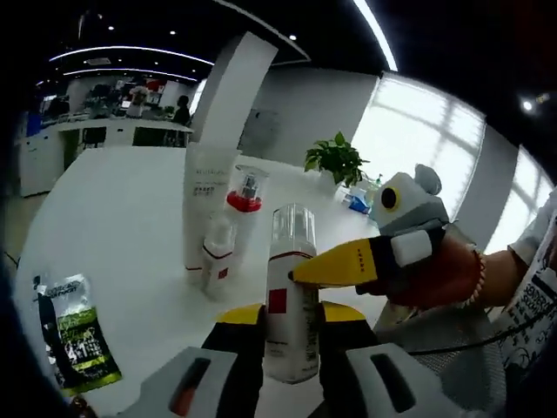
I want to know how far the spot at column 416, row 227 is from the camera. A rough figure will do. From the lens, the spot at column 416, row 227 is about 0.13 meters away.
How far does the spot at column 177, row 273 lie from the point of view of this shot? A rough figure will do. The spot at column 177, row 273 sits 0.23 meters from the camera.
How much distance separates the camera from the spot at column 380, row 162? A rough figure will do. In camera coordinates, the spot at column 380, row 162 has a depth of 2.11 meters.
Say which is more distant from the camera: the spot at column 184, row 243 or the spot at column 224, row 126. Between the spot at column 184, row 243 and the spot at column 224, row 126, the greater distance from the camera belongs to the spot at column 224, row 126.
